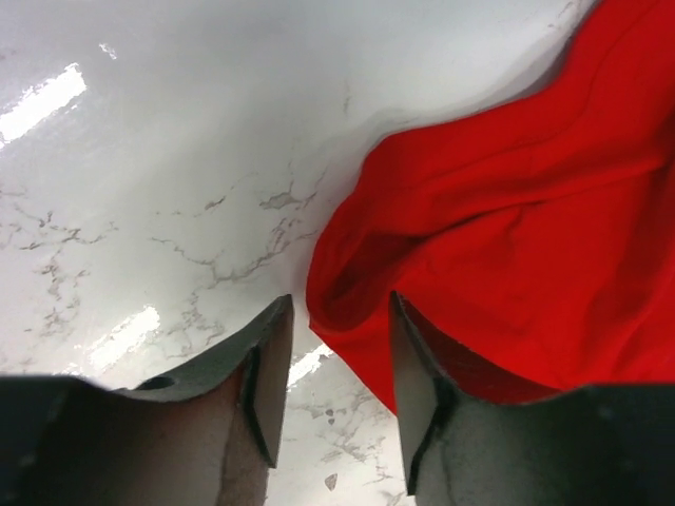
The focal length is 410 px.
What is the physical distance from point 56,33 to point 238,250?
0.251 ft

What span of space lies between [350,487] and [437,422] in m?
0.162

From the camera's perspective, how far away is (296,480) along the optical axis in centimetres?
19.0

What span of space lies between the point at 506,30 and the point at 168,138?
127 mm

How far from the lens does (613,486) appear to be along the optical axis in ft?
0.102

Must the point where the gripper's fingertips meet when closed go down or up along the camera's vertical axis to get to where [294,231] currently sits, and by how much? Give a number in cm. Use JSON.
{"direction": "up", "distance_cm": 2.7}

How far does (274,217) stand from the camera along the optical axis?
0.143m

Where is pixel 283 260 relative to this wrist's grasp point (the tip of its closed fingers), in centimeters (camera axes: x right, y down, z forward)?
(-2.0, -1.6, 0.1)

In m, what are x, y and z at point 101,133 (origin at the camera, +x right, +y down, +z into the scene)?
(-0.068, -0.034, 0.115)

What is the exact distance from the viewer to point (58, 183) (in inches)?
4.52

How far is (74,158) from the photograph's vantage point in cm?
11.4

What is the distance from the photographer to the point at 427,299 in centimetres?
17.3

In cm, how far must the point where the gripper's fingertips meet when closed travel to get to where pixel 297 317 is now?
2.0

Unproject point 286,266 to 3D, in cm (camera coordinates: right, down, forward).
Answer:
(-2.1, 0.4, 15.1)

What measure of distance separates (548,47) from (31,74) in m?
0.175

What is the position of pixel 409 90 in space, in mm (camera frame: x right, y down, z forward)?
(24, -59, 146)

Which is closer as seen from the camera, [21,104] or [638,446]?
[638,446]

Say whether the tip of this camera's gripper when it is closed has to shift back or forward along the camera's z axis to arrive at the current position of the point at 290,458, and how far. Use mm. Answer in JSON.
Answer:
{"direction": "forward", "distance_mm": 35}

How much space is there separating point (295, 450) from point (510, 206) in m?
0.142

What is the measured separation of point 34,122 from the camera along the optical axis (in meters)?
0.108

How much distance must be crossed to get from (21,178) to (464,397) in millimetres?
124

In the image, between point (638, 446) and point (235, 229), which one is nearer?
point (638, 446)

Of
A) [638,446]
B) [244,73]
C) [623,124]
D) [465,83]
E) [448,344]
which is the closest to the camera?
[638,446]

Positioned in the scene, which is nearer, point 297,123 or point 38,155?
point 38,155

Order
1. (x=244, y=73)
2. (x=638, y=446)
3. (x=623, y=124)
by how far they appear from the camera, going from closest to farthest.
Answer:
(x=638, y=446) → (x=244, y=73) → (x=623, y=124)

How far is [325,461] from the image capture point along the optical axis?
7.61 inches

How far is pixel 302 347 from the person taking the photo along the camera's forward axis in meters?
0.166
